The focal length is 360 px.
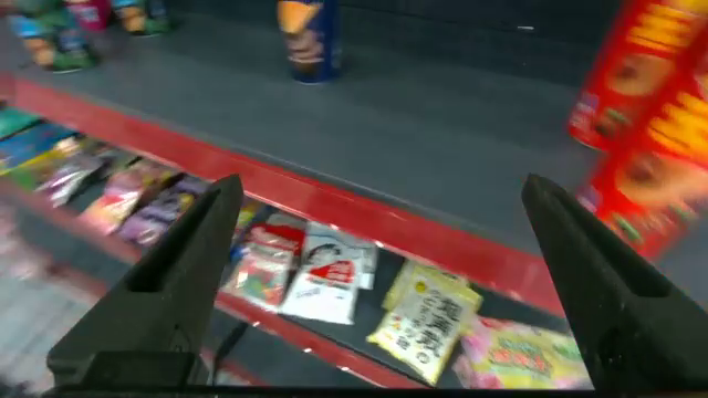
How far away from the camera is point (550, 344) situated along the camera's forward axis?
1.569ft

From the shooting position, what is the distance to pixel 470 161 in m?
0.36

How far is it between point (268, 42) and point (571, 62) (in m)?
0.44

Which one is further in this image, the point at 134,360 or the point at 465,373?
the point at 465,373

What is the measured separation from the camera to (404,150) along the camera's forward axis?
37.5 centimetres

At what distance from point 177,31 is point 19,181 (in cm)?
71.4

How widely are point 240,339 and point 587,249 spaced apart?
112.2cm

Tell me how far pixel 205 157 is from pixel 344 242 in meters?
0.41

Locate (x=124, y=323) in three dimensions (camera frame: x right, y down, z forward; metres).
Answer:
(-0.045, 0.023, 0.069)

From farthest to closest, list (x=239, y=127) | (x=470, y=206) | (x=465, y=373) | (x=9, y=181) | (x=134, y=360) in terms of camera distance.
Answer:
1. (x=9, y=181)
2. (x=465, y=373)
3. (x=239, y=127)
4. (x=470, y=206)
5. (x=134, y=360)

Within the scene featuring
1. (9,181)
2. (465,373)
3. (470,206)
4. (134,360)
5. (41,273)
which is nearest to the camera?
(134,360)

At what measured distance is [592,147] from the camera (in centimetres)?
37.8

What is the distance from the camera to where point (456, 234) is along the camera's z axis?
302 mm

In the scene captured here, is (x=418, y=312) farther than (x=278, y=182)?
Yes

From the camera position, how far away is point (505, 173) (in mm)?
352

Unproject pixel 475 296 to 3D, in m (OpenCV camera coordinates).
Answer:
(0.228, 0.180, 0.698)

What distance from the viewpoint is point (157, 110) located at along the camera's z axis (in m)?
0.43

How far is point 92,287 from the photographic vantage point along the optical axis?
1.16m

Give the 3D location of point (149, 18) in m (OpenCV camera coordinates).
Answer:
(-0.326, -0.293, 0.567)

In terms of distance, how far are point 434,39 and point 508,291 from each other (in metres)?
0.37

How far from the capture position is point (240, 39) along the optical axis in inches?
23.06

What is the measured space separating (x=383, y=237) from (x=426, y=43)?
0.34m

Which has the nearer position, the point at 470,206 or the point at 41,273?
the point at 470,206
